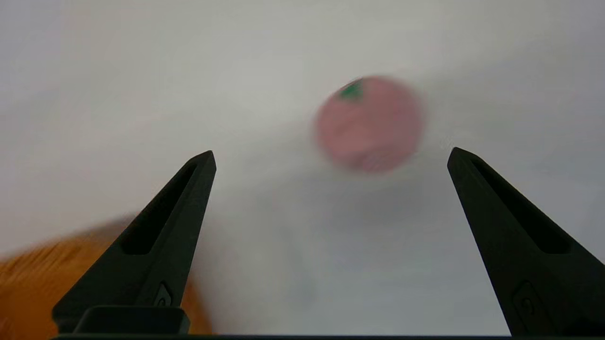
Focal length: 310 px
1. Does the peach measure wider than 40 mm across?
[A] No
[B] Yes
B
